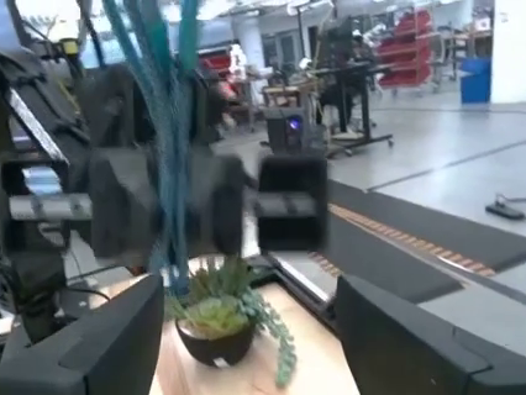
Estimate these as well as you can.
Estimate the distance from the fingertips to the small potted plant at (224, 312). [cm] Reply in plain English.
Distance from the claw tips to the small potted plant at (224, 312) is estimated at 38.0 cm.
